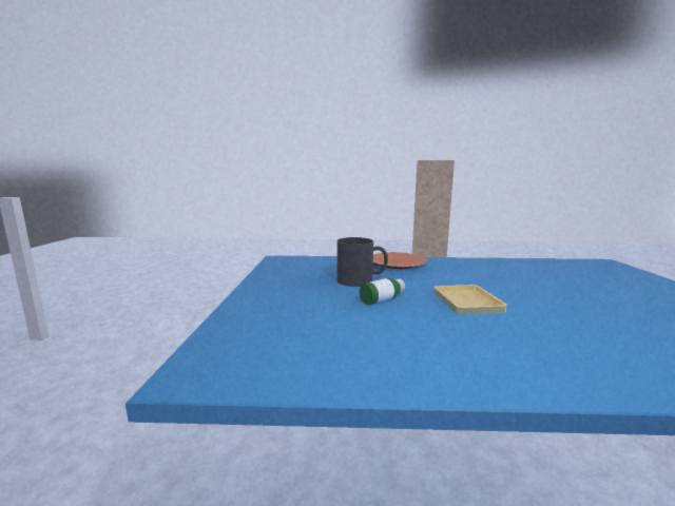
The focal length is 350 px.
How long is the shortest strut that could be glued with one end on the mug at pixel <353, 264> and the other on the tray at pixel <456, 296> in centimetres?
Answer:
12.6
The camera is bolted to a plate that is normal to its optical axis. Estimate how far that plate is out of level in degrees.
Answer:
76
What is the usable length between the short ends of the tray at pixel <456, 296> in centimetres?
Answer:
12.0
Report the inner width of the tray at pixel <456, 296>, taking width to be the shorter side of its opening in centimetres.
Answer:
9.6
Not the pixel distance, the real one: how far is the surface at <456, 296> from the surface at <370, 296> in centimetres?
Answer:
19.8
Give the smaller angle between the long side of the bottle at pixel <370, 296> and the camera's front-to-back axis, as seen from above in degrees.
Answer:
54
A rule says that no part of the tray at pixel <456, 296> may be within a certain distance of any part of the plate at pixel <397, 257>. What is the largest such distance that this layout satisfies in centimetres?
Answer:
15.8
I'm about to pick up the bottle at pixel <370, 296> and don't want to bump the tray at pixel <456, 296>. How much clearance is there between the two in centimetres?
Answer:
7.3
